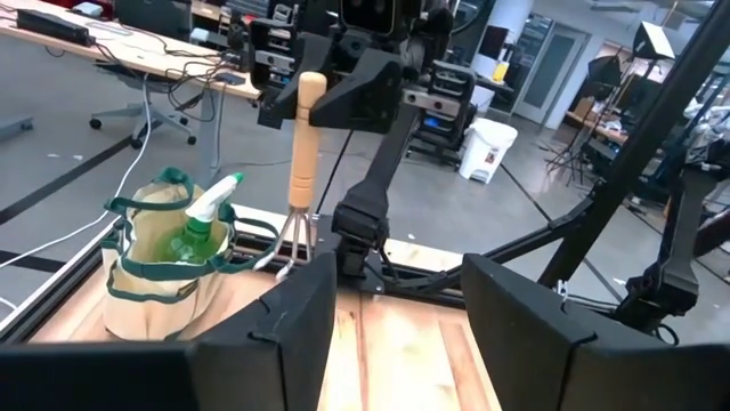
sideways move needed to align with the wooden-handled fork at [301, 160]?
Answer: left by 0.055 meters
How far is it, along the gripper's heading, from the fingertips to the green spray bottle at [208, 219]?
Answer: 0.345 meters
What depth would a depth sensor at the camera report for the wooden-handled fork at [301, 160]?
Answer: 0.248 meters
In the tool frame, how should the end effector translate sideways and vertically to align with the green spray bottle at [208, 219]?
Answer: left by 0.218 meters, then down by 0.120 meters
